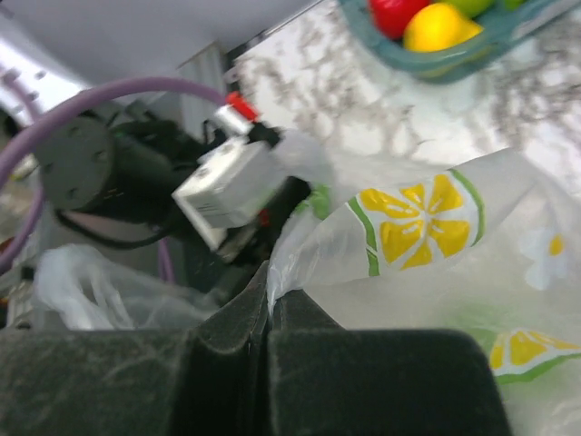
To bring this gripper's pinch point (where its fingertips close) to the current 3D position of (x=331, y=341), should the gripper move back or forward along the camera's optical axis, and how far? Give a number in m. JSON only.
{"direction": "back", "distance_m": 0.116}

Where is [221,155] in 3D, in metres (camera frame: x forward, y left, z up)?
(0.186, 0.037, 0.033)

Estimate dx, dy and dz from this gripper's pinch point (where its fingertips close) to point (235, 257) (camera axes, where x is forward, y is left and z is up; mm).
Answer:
(79, 31, -4)

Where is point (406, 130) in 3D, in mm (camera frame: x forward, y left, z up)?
(433, -138, 109)

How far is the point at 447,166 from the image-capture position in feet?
1.307

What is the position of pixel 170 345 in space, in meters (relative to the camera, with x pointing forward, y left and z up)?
(0.034, 0.012, -0.012)

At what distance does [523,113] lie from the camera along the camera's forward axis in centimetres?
37.7

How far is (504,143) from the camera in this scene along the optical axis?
14.88 inches

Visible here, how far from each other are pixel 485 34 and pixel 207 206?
0.319 m

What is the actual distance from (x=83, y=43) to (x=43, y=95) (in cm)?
38.8

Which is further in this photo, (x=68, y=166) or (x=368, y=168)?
(x=368, y=168)

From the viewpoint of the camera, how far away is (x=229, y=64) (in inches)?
24.96

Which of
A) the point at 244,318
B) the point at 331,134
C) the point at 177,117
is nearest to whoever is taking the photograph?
the point at 244,318

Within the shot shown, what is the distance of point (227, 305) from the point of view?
0.317 ft

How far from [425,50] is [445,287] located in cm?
25.9

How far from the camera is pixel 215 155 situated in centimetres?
19.0

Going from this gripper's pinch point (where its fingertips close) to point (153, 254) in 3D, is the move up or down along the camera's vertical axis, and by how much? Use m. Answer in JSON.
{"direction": "down", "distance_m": 0.036}

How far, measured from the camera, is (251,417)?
0.066 m

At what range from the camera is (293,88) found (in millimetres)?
534

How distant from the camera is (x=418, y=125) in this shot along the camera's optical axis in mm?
428

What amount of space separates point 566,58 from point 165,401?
19.34 inches

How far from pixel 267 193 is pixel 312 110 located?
13.78 inches

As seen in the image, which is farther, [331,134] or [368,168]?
[331,134]

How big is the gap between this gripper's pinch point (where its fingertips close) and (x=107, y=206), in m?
0.123

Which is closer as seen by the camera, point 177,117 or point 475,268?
point 475,268

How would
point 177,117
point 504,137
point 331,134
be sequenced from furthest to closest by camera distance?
point 177,117 > point 331,134 > point 504,137

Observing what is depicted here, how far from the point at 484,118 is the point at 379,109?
124 millimetres
